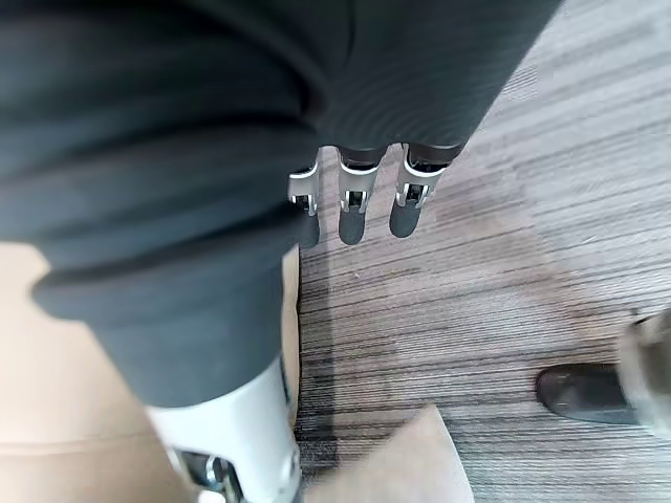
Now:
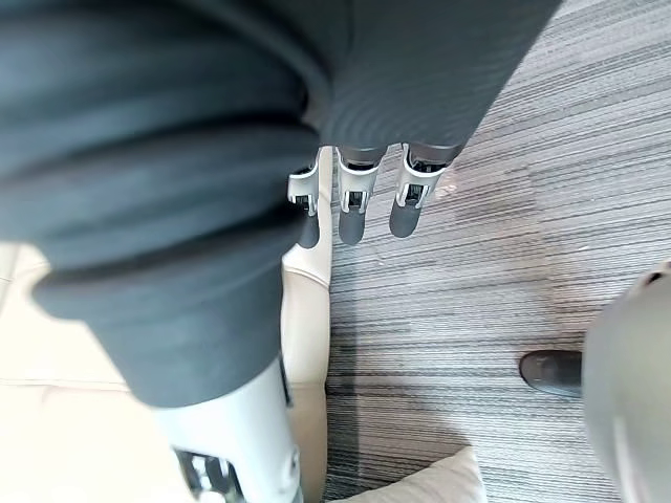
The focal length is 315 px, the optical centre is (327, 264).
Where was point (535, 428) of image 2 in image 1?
[567, 468]
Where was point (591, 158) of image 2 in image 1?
[581, 143]
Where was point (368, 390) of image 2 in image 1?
[351, 431]
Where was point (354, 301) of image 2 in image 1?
[329, 321]
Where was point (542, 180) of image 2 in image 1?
[529, 171]
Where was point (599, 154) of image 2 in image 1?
[589, 138]
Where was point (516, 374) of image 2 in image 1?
[532, 398]
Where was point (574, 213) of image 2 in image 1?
[570, 202]
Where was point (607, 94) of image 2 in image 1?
[588, 79]
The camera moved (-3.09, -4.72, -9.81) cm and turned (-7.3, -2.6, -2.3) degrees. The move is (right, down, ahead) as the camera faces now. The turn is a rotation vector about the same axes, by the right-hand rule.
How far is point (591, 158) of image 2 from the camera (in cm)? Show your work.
Match in image 1: (581, 143)
Lens distortion: small
Corrected for the turn = (581, 143) rotated by (7.3, 2.6, 2.3) degrees = (628, 100)
Shift in y = 100 - 158 = -58 px
Pixels from centre = 100 - 264 = -164 px
Depth = (focal length · move down - pixels from centre · move ahead) / shift = (315 · (-4.72) - (-164) · (-9.81)) / (-58) = (-1486.8 - 1608.84) / (-58) = -3095.64 / (-58) = 53.4 cm
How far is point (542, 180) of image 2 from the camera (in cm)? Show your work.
Match in image 1: (529, 171)
Lens distortion: small
Corrected for the turn = (529, 171) rotated by (7.3, 2.6, 2.3) degrees = (565, 131)
Shift in y = 131 - 180 = -49 px
Pixels from centre = 131 - 264 = -133 px
Depth = (focal length · move down - pixels from centre · move ahead) / shift = (315 · (-4.72) - (-133) · (-9.81)) / (-49) = (-1486.8 - 1304.73) / (-49) = -2791.53 / (-49) = 57.0 cm
